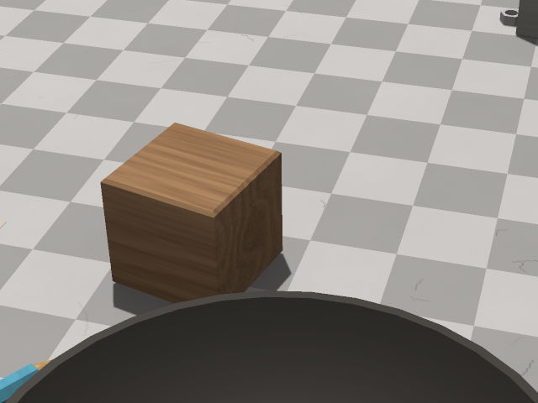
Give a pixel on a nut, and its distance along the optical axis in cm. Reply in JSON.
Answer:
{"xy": [508, 17], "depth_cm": 55.5}

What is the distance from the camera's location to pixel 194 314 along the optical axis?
0.323m

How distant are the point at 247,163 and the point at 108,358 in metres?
0.089

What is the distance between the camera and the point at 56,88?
510mm

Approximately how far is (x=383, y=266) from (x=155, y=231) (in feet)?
0.281

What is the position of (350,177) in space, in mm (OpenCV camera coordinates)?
(33, -10, 442)

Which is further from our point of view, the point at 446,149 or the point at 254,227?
the point at 446,149

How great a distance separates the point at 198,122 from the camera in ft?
1.579

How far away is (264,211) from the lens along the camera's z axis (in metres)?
0.377

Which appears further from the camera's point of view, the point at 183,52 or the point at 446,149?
the point at 183,52

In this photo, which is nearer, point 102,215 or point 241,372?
point 241,372

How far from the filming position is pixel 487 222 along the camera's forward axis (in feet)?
1.361

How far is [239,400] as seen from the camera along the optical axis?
32.2 cm

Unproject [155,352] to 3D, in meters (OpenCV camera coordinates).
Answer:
(-0.033, 0.044, 0.320)

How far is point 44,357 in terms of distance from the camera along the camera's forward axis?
35.6cm

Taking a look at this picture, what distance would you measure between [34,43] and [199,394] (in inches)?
11.15

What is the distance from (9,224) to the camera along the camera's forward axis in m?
0.419

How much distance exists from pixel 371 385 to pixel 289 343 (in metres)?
0.027
